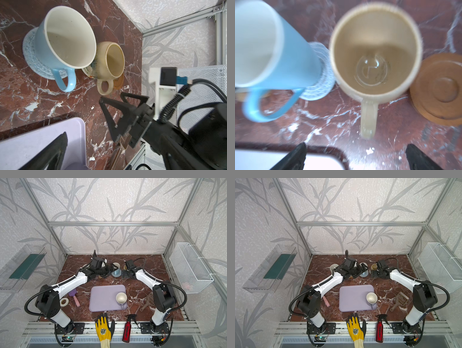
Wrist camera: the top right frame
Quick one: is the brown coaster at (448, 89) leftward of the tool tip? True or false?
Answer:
false
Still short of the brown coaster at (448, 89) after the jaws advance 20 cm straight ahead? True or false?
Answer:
false
